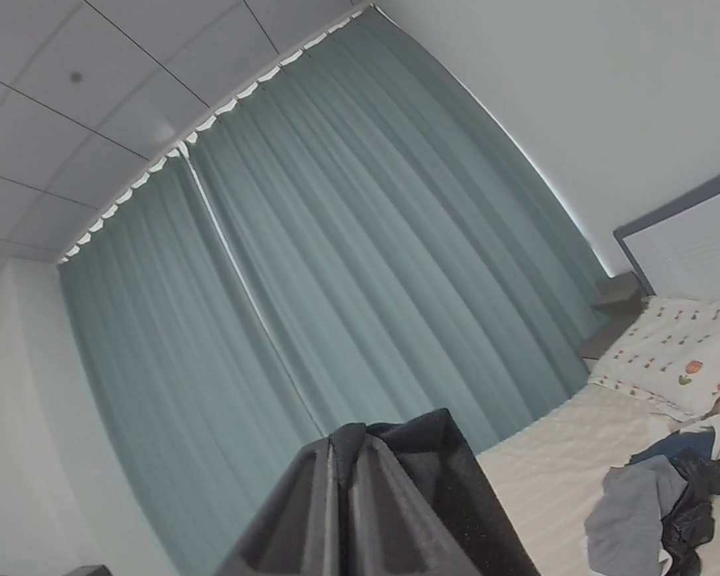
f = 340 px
**Does the point at <245, 356> fall at a range of less than 4 m from the camera? Answer yes or no.**
Yes

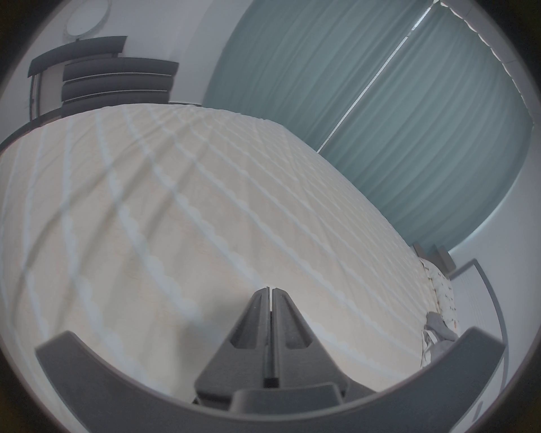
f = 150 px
**Does the point at <212, 306> fall at a range of less than 0.2 m from the camera? Answer yes or no.**
Yes

